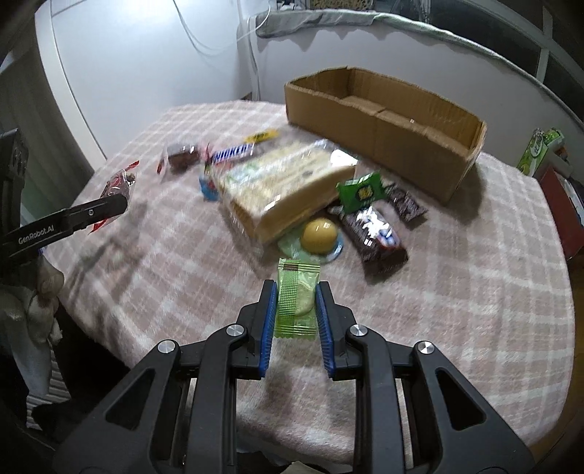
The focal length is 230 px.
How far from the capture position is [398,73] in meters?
0.52

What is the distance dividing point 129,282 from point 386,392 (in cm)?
22.2

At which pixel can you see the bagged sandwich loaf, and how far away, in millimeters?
[288,186], 167 millimeters

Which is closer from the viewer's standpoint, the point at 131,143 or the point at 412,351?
the point at 412,351

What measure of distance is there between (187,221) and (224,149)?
5.01 inches

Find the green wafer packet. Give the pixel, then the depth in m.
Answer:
(298, 297), 0.115 m

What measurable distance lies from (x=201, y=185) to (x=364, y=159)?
7.32 inches

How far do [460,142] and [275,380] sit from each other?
38.0cm

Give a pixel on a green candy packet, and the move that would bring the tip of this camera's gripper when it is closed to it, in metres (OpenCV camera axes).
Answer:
(362, 191), offset (0.056, -0.069, 0.049)

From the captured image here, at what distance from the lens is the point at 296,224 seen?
0.18 meters

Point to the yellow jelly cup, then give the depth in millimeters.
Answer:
(319, 234), 169 millimeters

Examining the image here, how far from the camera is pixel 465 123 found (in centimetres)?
23.3

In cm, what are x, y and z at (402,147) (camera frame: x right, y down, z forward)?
(11.0, -8.3, 19.6)

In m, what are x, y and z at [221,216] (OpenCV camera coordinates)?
(-0.069, -0.013, 0.209)

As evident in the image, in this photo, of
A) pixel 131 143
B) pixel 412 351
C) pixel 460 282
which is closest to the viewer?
pixel 412 351

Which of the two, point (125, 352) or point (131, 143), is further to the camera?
point (131, 143)

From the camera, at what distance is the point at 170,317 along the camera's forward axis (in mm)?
152

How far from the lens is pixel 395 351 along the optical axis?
68 millimetres

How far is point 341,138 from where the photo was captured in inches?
10.07

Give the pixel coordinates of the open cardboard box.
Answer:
[387, 124]

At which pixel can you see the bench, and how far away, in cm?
(474, 292), 14.0 cm

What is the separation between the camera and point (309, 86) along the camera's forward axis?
295 mm

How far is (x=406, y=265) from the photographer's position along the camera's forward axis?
0.17m
